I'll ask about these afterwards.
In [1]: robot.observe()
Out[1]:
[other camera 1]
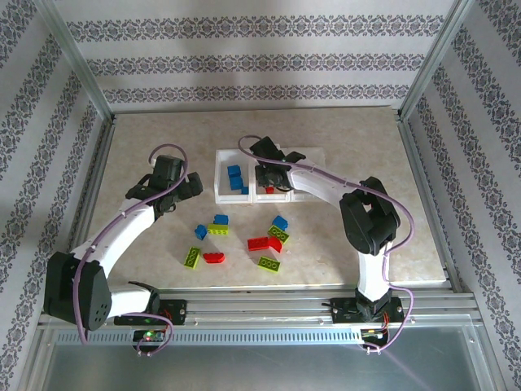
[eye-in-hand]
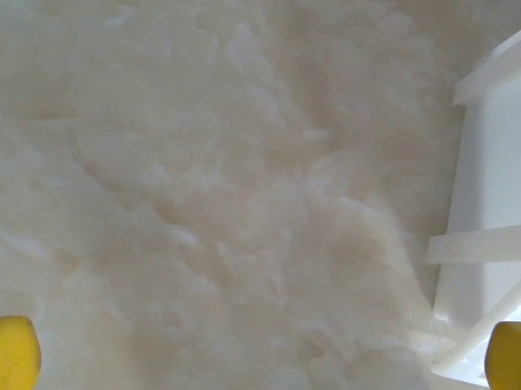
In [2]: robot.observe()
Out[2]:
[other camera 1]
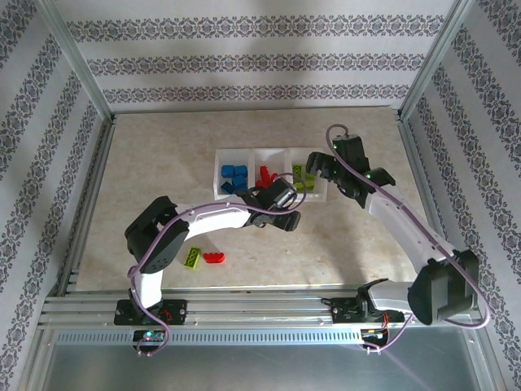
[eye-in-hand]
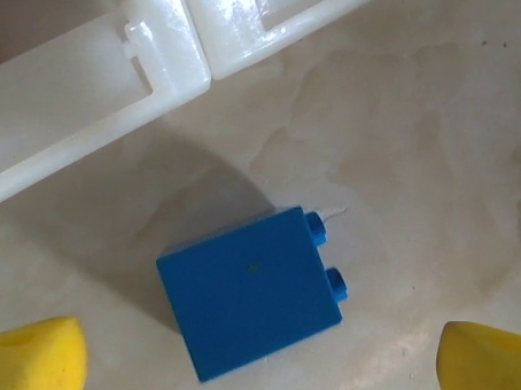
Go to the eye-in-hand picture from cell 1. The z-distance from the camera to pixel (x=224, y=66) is 9 in.
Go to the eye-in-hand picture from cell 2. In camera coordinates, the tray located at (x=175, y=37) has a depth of 4 in.
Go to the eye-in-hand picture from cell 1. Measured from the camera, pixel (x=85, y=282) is 8 in away.
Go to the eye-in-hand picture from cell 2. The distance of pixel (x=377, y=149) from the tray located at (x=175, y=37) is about 3 in.
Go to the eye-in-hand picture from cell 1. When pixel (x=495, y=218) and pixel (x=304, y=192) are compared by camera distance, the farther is pixel (x=304, y=192).
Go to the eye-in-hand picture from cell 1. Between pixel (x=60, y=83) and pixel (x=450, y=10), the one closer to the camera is pixel (x=60, y=83).
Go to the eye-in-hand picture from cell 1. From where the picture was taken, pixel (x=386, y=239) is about 9 in away.
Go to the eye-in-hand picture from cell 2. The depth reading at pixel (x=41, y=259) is 5 in.
